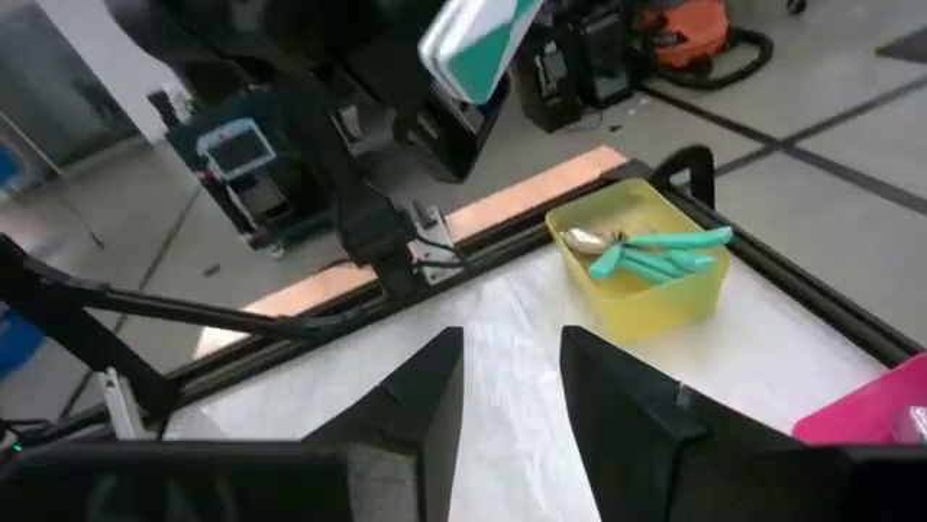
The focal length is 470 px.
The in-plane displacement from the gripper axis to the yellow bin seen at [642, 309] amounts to 6 inches right and 5 inches down.
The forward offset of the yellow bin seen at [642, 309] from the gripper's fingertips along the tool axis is 12 inches.
